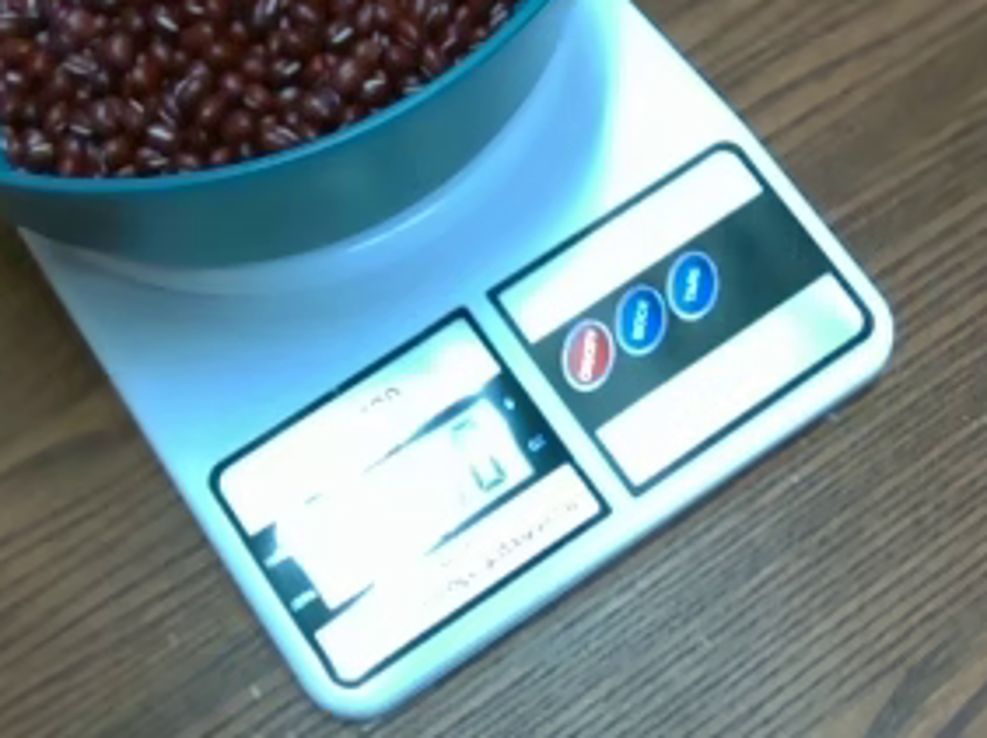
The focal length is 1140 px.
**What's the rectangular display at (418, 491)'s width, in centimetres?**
Around 6.7cm across.

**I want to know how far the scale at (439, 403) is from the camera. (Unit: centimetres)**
24.8cm or so.

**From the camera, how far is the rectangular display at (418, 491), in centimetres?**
That's 24.4cm.

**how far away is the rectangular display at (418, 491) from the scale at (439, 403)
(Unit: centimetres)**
Roughly 2.0cm in a straight line.

